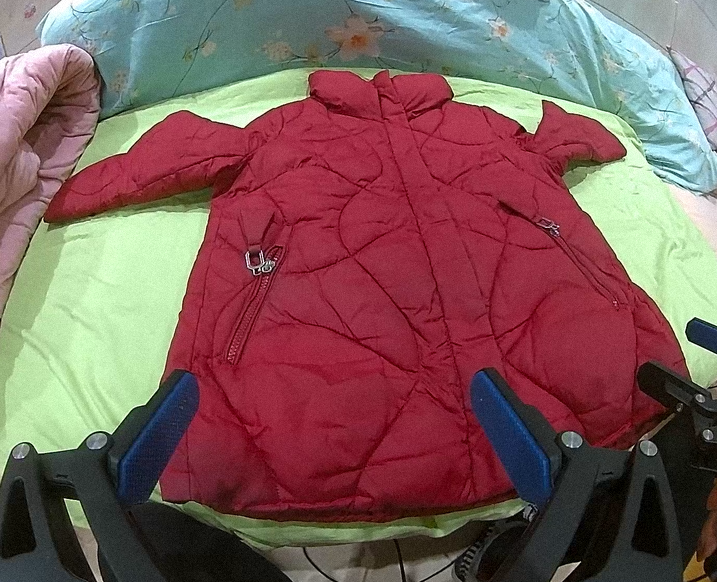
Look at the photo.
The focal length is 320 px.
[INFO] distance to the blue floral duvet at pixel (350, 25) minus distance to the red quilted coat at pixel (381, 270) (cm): 14
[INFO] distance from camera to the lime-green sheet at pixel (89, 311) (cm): 29
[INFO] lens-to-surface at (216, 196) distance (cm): 36
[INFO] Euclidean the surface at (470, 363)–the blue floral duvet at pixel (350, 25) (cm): 58
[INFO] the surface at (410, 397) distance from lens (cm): 24
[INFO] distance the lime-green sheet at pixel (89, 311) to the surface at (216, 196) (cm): 22
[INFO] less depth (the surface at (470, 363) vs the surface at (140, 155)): surface at (470, 363)
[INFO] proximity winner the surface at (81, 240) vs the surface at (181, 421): surface at (181, 421)
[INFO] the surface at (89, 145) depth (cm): 45
